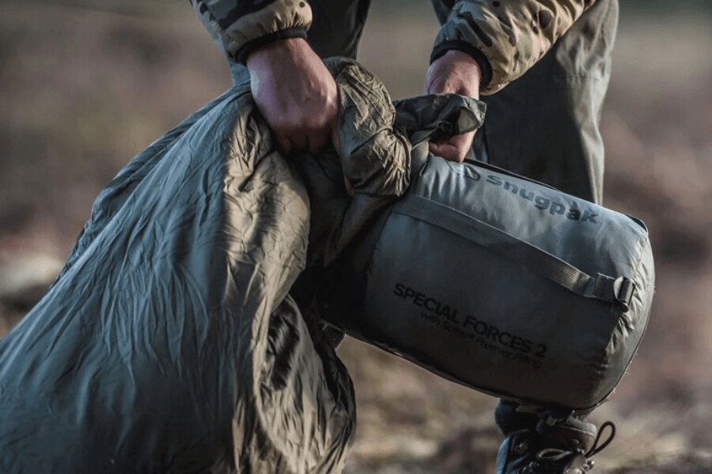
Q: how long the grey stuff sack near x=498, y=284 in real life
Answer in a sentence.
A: In the real world, the longest dimension of the grey stuff sack near x=498, y=284 is about 1.0 ft.
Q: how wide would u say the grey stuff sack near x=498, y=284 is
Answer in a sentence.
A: The physical width of the grey stuff sack near x=498, y=284 comes out to 0.7 ft.
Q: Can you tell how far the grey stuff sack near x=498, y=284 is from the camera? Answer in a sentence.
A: The range from the camera to the grey stuff sack near x=498, y=284 is 4.7 ft.
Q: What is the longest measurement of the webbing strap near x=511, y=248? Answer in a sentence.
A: Based on the photo, the length of the webbing strap near x=511, y=248 is estimated at 0.8 ft.
